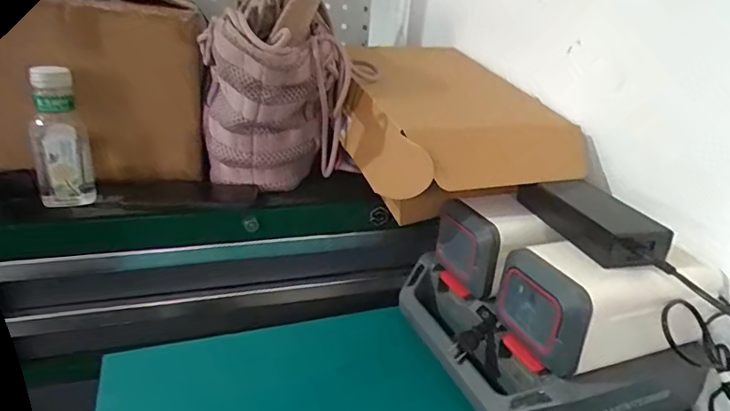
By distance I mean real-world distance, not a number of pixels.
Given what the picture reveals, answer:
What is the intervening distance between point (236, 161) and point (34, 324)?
12.20 inches

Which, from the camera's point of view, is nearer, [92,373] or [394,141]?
[394,141]

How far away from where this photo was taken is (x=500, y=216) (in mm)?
573

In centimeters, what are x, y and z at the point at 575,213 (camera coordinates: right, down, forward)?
(22.8, 0.8, 54.3)

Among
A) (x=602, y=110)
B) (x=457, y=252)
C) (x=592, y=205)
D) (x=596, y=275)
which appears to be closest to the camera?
(x=596, y=275)

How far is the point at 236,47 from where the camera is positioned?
54.5 cm

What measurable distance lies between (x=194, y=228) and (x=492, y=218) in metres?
0.36

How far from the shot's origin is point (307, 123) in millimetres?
664

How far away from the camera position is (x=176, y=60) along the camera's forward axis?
62.7cm

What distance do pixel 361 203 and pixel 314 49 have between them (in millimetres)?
207

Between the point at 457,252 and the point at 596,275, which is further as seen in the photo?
the point at 457,252

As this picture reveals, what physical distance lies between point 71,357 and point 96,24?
1.359 feet

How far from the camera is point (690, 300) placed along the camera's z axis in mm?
499

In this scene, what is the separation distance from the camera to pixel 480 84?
72.0 cm

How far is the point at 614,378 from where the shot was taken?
476 mm

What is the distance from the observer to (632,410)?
1.601ft

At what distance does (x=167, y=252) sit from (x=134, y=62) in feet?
0.79

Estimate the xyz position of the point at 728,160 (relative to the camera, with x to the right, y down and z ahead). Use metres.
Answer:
(0.374, -0.046, 0.515)

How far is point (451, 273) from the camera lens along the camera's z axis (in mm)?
623

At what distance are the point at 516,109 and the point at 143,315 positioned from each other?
577 millimetres

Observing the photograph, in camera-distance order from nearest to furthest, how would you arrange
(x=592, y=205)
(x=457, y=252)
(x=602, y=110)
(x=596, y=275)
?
1. (x=596, y=275)
2. (x=592, y=205)
3. (x=457, y=252)
4. (x=602, y=110)

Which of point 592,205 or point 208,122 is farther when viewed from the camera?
point 208,122

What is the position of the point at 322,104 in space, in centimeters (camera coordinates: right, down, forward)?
(-5.7, -13.5, 66.8)
